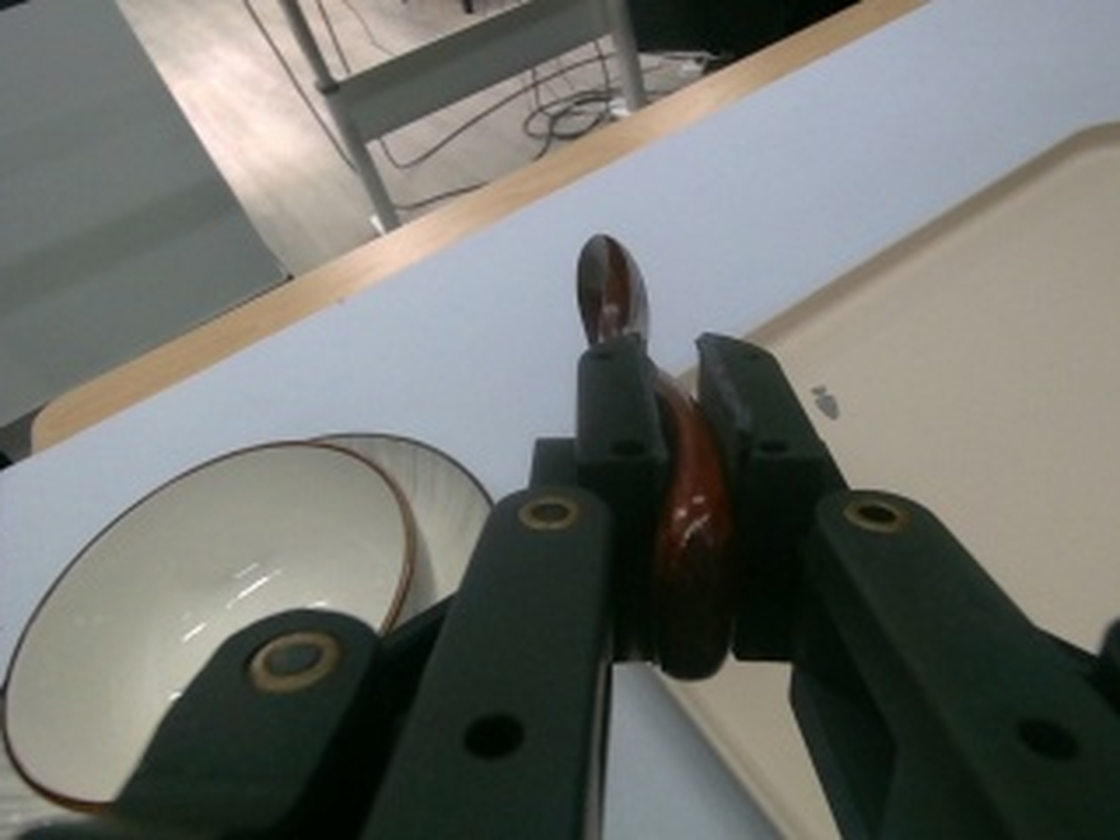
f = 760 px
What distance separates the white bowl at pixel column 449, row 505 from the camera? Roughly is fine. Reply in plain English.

The depth is 0.29 m.

